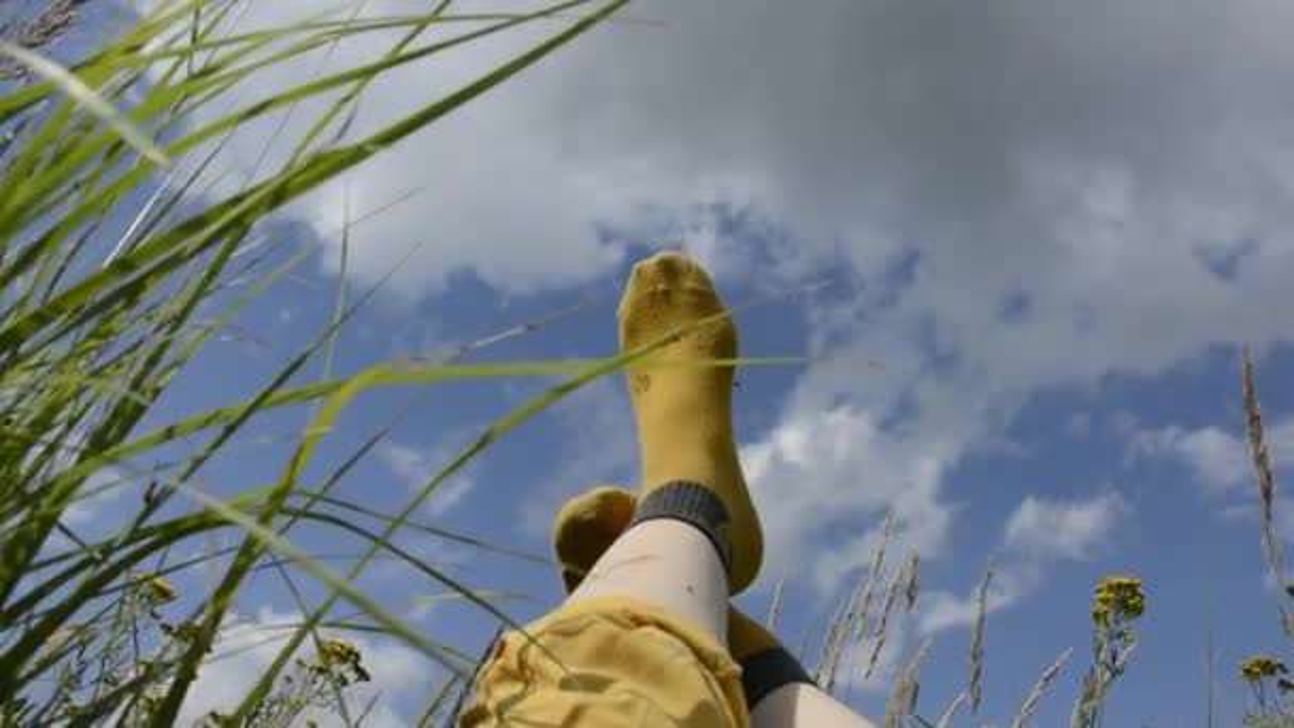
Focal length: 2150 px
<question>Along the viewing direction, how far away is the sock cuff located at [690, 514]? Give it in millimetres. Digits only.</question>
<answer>1421</answer>
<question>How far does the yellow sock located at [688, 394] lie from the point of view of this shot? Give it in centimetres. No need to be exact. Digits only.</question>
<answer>166</answer>
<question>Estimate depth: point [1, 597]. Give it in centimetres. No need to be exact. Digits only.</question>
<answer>76</answer>
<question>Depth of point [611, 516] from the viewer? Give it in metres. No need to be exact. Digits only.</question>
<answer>1.61</answer>
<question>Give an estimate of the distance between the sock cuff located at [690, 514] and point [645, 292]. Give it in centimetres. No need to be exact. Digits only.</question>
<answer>41</answer>
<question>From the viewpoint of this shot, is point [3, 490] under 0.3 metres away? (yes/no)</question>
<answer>no</answer>
